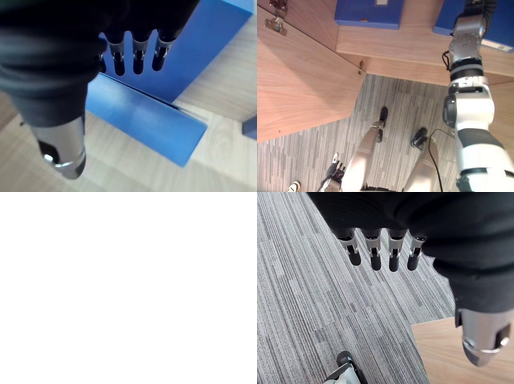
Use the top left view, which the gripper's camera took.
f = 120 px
<question>When you look at this photo, can you tell me which of the two, the surface at (15, 84) or the surface at (77, 157), is positioned farther away from the camera that took it? Format: JSON</question>
<answer>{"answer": "surface at (77, 157)"}</answer>
<question>Which is closer to the camera if you compare the surface at (249, 59) and the surface at (187, 26)? Format: JSON</question>
<answer>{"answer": "surface at (187, 26)"}</answer>
<question>camera to the surface at (73, 161) distance pls
I need it in cm. Format: JSON</question>
<answer>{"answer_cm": 6.3}</answer>
<question>Length of the straight line joining the surface at (15, 84) and the surface at (187, 24)? I need it in cm. Format: JSON</question>
<answer>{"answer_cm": 16.1}</answer>
